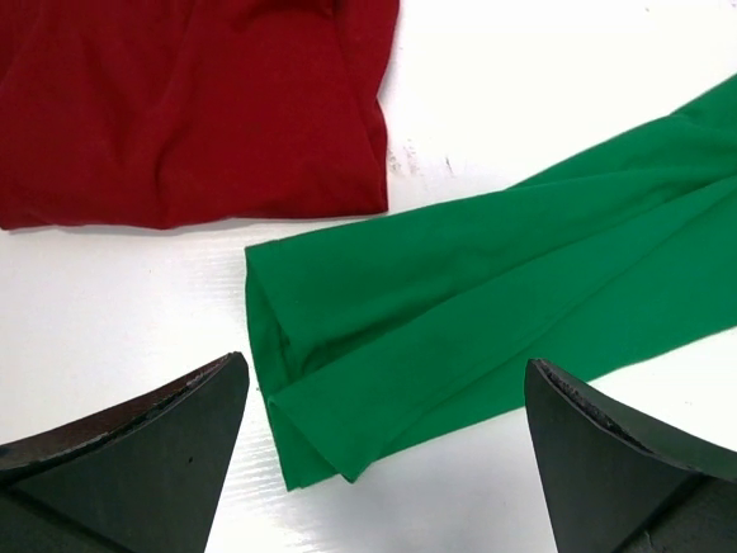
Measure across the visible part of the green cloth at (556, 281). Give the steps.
Real size ~ 14.0 cm
Edges: (520, 184), (593, 377)
Size in pixels = sqrt((593 - 520)**2 + (377 - 184)**2) = 206 px
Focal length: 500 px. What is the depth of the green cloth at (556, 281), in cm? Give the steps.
Depth = focal length * real size / size in pixels = 500 * 14.0 / 206 = 34.0 cm
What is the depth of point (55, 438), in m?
0.084
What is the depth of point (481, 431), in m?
0.317
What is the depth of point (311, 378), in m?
0.291
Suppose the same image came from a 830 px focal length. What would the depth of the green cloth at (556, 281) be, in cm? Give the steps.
Depth = focal length * real size / size in pixels = 830 * 14.0 / 206 = 56.4 cm
